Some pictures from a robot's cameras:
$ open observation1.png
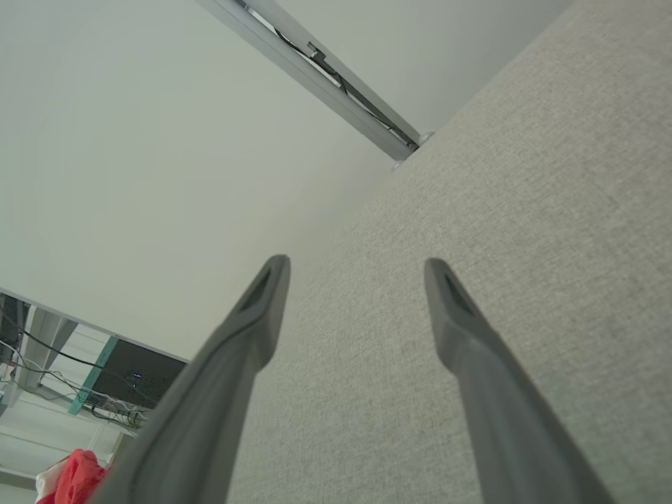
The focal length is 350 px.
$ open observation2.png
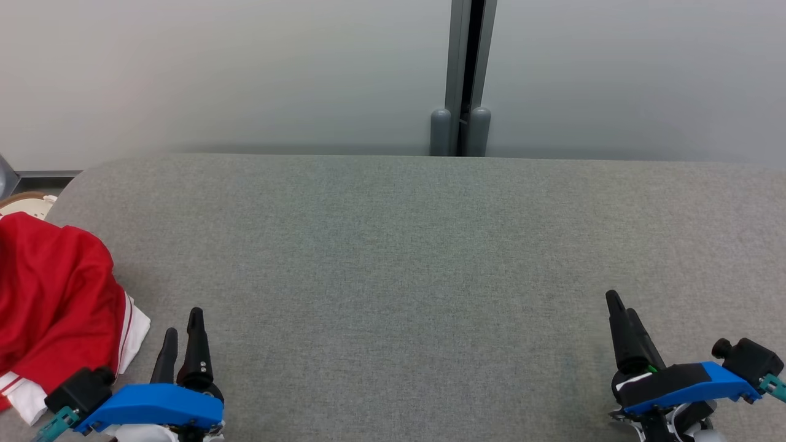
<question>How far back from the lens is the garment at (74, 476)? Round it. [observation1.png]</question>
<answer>approx. 44 centimeters</answer>
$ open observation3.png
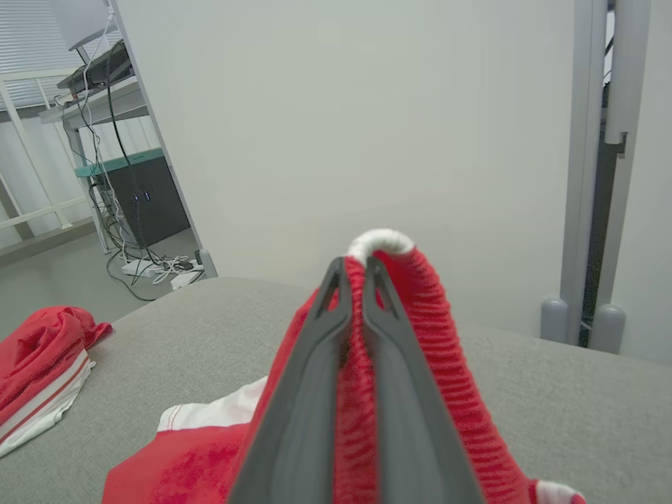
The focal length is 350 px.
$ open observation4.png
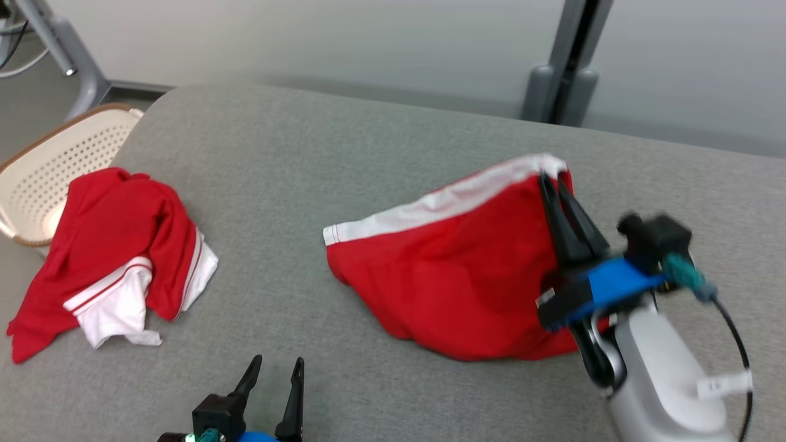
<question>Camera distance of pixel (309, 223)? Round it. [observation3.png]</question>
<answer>approx. 80 centimeters</answer>
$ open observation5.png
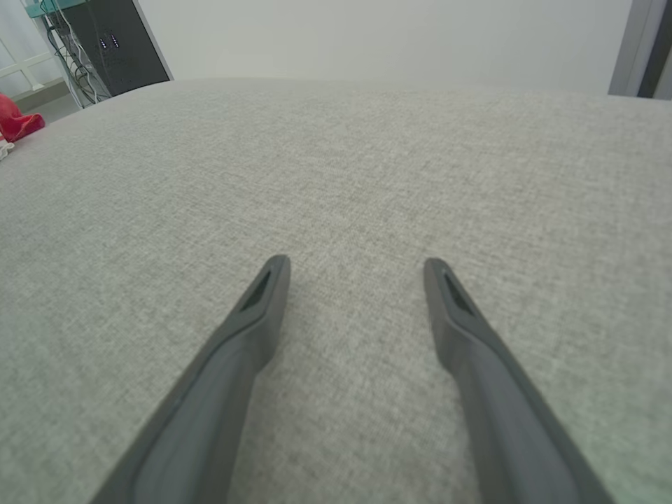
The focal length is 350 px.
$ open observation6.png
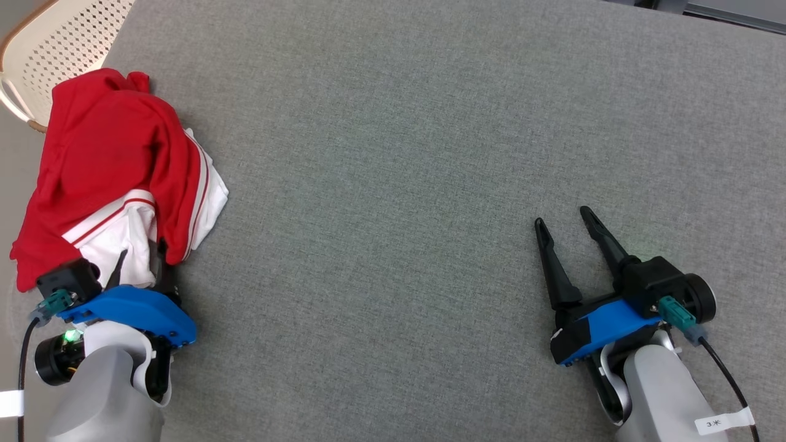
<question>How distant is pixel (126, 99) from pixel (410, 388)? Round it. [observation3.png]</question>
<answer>approx. 138 centimeters</answer>
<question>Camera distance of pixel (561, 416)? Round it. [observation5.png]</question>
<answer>approx. 7 centimeters</answer>
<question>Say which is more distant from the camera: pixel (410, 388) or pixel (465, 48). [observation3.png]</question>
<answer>pixel (465, 48)</answer>
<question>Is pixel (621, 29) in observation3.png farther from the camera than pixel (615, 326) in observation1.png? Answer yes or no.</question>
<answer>yes</answer>
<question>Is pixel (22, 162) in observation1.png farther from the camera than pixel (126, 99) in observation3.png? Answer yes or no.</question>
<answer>no</answer>
